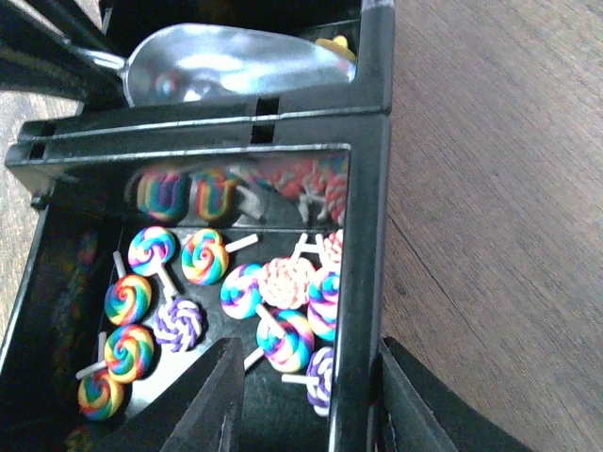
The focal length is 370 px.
**relative to the black plastic bin at (78, 179), is the silvery metal scoop at (187, 61) left or right in the picture?**
right

**In the image, to move the silvery metal scoop at (187, 61) to the black plastic bin at (78, 179), is the direction down or up?**
down

